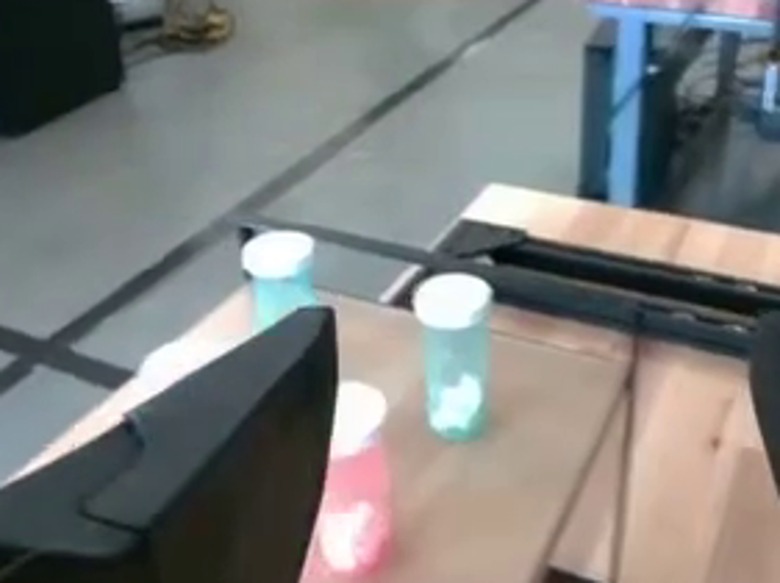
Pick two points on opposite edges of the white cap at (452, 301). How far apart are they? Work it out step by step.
Physical size ≈ 2.8 cm
Opposite edges: (414, 301), (489, 301)
Size in pixels = 489 - 414 = 75 px
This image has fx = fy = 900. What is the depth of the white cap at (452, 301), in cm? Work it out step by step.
Distance = focal length * physical size / size in pixels = 900 * 2.8 / 75 = 33.6 cm
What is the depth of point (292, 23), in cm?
423.3
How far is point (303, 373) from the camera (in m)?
0.088
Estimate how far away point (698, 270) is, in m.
0.699
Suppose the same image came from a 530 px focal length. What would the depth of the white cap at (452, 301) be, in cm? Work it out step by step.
Distance = focal length * physical size / size in pixels = 530 * 2.8 / 75 = 19.8 cm
